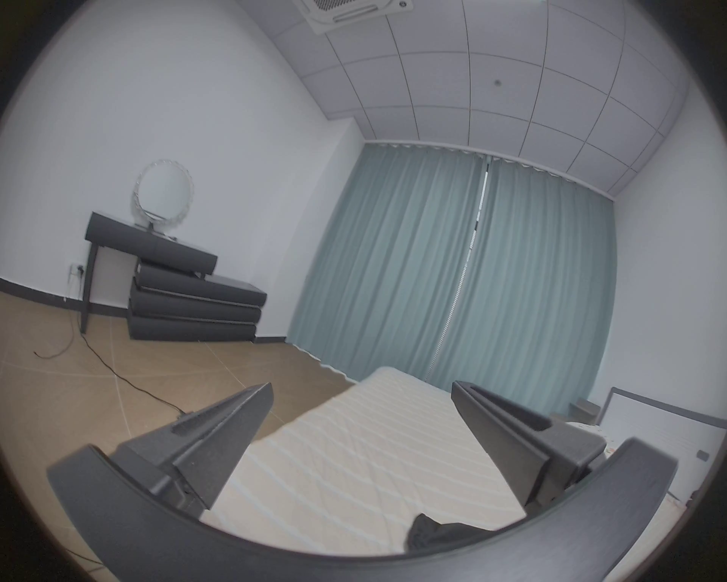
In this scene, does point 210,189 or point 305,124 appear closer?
point 210,189

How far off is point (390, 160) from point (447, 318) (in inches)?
79.69

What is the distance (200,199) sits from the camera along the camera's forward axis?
4.295ft

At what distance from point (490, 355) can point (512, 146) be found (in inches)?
86.22

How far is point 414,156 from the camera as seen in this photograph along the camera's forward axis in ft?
6.876

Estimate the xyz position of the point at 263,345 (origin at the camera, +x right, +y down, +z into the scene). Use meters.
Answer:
(-1.059, 0.571, 1.910)

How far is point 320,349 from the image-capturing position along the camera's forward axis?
208.3 cm

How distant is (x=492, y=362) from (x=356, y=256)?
170.2cm

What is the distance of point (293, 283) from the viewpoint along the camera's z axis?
2.149 meters

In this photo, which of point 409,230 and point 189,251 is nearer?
point 189,251

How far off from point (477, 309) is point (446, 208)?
1.053 metres

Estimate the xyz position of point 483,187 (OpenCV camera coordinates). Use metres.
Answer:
(1.281, -1.102, 1.733)

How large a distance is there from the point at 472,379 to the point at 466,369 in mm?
104

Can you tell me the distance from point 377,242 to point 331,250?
1.867 feet

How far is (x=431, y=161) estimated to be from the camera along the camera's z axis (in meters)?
2.004

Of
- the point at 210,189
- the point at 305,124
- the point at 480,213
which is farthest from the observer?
the point at 305,124

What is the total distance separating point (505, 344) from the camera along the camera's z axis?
1.453 meters

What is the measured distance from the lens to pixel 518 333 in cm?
142.5

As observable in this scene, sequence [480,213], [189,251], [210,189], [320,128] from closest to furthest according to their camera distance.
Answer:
[189,251] < [210,189] < [480,213] < [320,128]

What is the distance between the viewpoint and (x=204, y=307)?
4.356 feet

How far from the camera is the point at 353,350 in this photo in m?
1.942

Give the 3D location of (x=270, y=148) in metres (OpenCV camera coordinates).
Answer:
(-0.980, -1.513, 1.677)

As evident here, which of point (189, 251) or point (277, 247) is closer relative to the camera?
point (189, 251)
